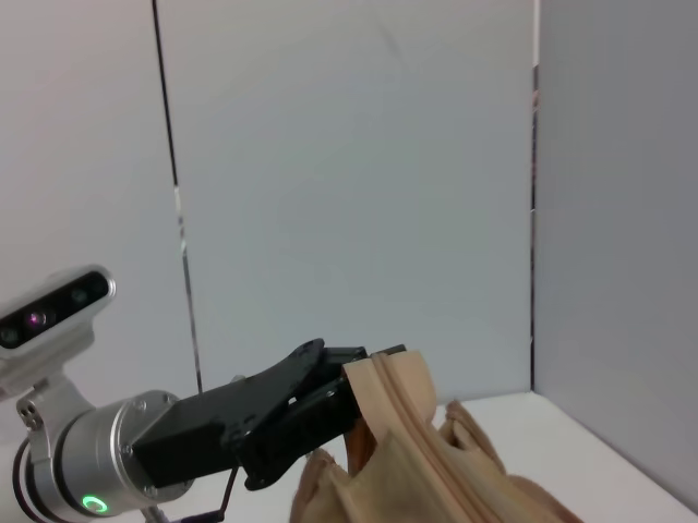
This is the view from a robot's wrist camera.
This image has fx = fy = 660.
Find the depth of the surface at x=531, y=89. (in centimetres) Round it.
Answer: approx. 75 centimetres
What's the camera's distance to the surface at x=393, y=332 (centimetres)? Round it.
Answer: approx. 79 centimetres
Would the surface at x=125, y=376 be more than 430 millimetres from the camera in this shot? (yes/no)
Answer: yes
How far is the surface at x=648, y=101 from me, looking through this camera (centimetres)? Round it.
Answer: approx. 61 centimetres
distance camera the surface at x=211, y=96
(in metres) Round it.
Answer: approx. 0.69 metres
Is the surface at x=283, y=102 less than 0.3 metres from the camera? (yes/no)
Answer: no
